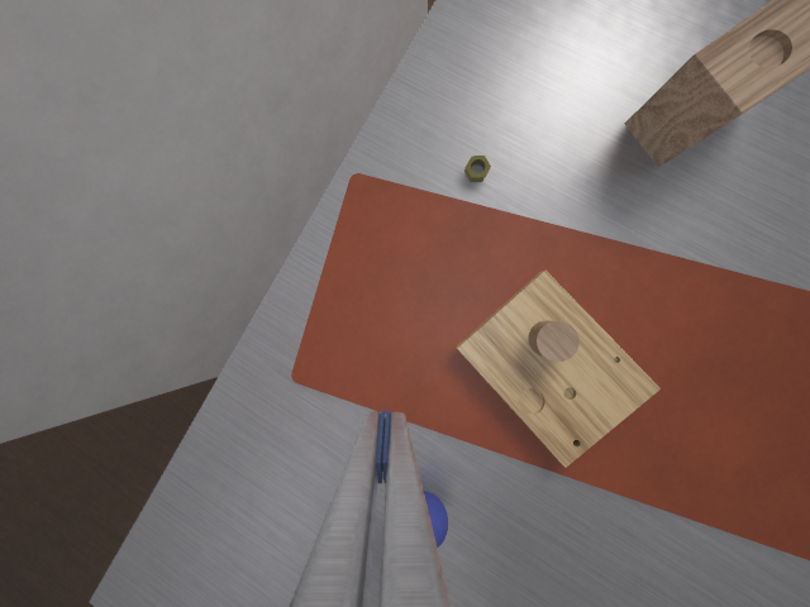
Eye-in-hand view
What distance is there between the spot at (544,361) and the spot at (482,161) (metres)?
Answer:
0.180 meters
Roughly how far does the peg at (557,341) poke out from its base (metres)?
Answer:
0.022 meters
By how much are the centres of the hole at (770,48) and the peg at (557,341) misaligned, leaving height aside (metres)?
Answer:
0.219 meters
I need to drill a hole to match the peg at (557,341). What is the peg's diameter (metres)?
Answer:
0.031 meters
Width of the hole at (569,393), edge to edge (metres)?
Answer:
0.010 meters
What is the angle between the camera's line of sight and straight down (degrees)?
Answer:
6°
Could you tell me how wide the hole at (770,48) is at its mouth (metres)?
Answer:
0.024 meters
